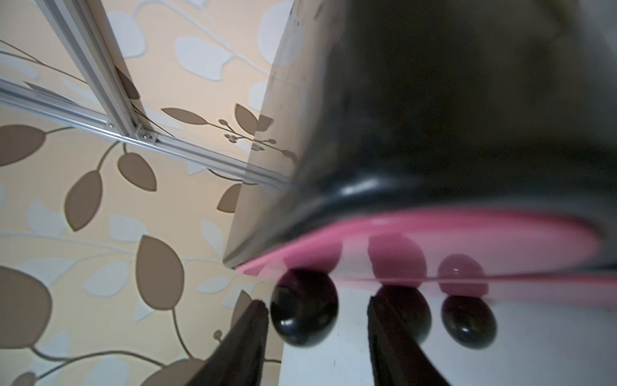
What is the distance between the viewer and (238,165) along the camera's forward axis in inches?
22.03

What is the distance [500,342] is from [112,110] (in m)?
0.578

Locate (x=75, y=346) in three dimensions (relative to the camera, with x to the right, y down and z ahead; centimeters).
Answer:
(-41.1, 25.2, 37.3)

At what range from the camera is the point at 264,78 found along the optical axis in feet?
1.054

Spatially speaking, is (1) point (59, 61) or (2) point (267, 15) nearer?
(2) point (267, 15)

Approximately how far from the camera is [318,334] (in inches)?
3.45

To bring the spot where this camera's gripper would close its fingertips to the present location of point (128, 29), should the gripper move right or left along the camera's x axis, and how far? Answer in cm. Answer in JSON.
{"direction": "left", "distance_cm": 23.8}

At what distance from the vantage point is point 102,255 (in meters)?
0.416

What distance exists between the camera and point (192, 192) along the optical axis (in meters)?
0.515

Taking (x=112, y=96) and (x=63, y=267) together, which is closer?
(x=112, y=96)

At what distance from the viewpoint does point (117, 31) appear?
27.7cm

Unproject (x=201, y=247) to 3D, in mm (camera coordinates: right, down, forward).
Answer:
(-258, 125, 498)

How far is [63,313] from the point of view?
37.5 centimetres

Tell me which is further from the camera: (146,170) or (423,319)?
(146,170)

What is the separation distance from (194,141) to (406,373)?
0.554 m

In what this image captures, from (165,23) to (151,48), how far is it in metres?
0.052

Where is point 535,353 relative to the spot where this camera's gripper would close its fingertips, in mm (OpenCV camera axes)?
(139, 46, 40)

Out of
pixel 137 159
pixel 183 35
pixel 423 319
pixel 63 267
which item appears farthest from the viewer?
pixel 137 159

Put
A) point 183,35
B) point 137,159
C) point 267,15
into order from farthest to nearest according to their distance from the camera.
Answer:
point 137,159 → point 183,35 → point 267,15

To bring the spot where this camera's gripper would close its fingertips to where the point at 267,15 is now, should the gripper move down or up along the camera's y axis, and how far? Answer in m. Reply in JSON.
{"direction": "up", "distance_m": 0.231}

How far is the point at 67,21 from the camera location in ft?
0.780

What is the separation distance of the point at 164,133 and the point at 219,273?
321mm

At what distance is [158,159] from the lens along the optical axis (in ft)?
1.638

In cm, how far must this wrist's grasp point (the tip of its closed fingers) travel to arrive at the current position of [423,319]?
6.9

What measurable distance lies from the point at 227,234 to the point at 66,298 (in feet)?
0.921

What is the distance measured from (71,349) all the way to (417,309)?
56.8 cm

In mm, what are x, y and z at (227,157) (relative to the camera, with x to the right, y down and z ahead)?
(-216, -76, 546)
